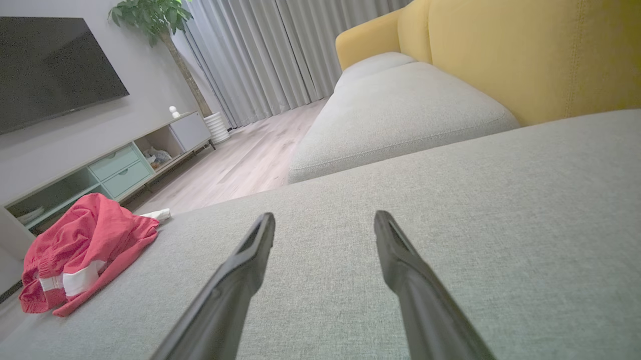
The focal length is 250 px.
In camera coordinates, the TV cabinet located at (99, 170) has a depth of 179 cm.
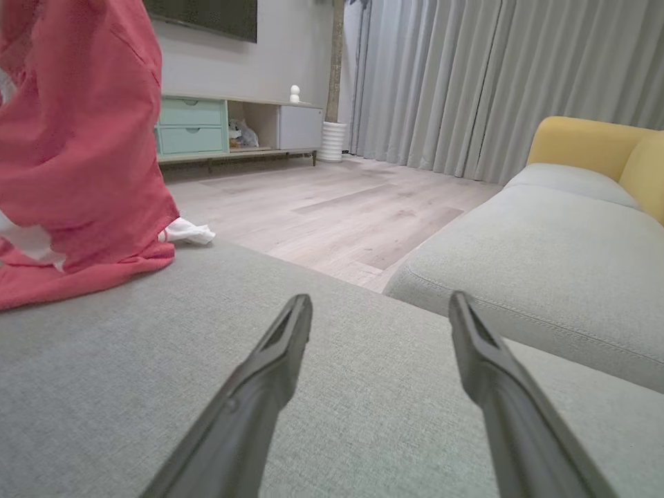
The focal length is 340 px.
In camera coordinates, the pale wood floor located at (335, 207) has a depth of 204 cm.
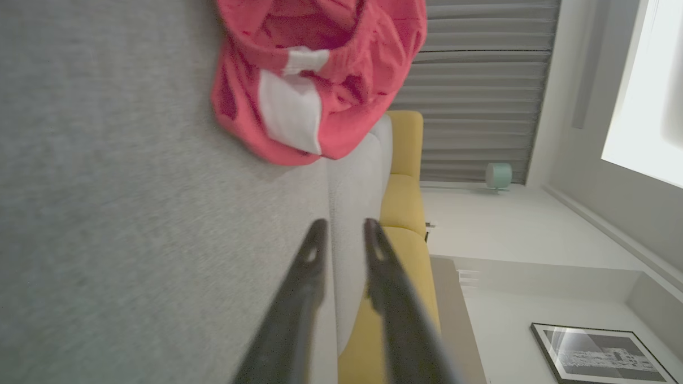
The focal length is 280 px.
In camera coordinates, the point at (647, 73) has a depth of 203 cm.
